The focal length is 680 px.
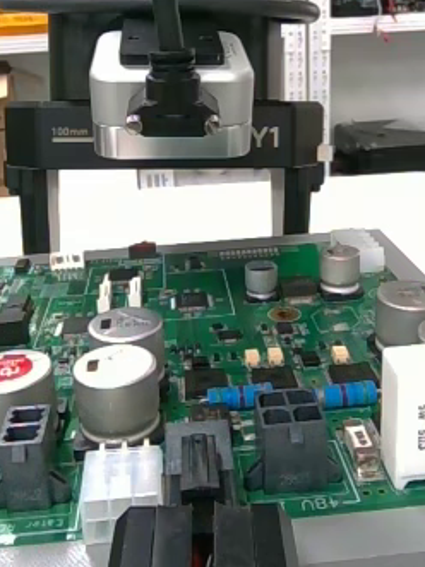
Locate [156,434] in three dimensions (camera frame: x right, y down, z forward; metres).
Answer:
(-0.012, 0.033, 0.152)

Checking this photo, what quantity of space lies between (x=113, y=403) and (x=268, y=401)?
0.033 meters

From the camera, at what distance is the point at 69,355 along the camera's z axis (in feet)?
0.618

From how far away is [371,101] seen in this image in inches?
107.12

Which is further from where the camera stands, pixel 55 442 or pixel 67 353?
pixel 67 353

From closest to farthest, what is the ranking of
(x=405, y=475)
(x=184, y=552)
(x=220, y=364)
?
(x=184, y=552) → (x=405, y=475) → (x=220, y=364)

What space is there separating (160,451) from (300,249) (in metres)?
0.129

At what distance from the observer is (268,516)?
0.106 metres

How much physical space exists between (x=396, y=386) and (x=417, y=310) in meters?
0.043

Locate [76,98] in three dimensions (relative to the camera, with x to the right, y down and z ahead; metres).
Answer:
(-0.047, -0.064, 0.229)

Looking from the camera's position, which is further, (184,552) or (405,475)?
(405,475)

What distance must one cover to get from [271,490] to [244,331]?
6.4 cm

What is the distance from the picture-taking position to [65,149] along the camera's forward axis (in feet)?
0.736

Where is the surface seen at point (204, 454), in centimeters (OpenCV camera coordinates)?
(-0.1, 3.1, 12.6)

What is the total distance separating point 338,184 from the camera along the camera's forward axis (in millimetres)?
823

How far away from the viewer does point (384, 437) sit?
0.141 m

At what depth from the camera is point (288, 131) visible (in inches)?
8.91

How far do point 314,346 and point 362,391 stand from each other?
2.8cm

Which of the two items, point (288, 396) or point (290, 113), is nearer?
point (288, 396)

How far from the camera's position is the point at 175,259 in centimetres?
24.6

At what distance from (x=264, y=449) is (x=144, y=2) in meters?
0.140

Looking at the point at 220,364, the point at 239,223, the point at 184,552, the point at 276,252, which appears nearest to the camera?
the point at 184,552

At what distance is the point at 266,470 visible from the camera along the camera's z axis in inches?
5.33
